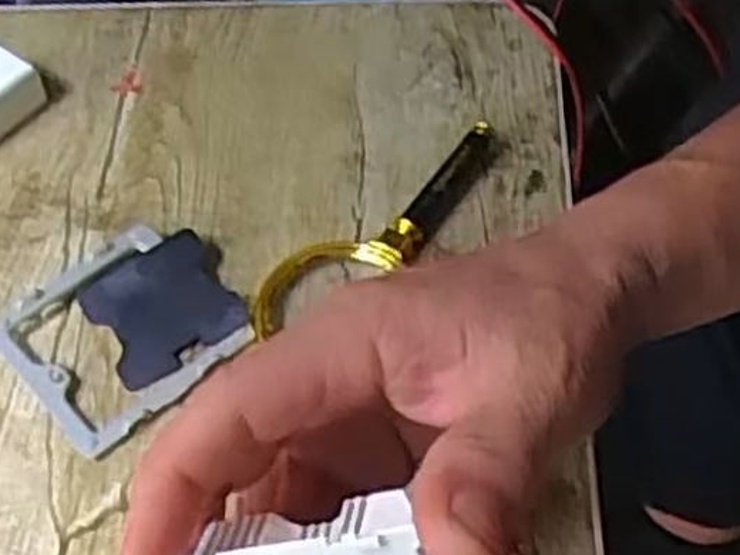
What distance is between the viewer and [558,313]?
0.938ft

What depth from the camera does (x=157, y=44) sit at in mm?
566

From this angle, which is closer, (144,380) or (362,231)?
(144,380)

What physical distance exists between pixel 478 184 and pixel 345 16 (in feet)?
0.49

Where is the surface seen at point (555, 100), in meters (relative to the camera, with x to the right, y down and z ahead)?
(0.092, -0.088, 0.520)

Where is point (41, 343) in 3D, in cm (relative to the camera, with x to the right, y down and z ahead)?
(-13.9, 2.8, 44.2)

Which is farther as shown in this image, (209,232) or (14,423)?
(209,232)

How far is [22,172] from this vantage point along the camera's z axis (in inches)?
20.01

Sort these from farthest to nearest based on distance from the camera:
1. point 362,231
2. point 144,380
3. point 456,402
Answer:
point 362,231
point 144,380
point 456,402

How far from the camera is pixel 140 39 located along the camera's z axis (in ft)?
1.87

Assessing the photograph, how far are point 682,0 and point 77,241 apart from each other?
39.2cm

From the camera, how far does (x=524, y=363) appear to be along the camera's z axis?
26.6 centimetres

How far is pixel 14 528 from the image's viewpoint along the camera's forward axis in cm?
38.9

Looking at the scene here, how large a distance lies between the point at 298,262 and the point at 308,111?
106 mm

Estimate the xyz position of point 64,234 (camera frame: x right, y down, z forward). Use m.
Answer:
(-0.141, -0.020, 0.480)

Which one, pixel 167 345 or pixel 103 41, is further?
pixel 103 41

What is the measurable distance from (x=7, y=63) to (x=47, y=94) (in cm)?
2.5

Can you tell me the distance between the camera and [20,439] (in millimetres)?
413

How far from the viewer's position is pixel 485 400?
10.18 inches

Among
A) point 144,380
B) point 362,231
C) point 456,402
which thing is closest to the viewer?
point 456,402

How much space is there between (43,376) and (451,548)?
255 mm

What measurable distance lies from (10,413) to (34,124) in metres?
0.17

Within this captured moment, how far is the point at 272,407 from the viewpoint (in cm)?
26.7
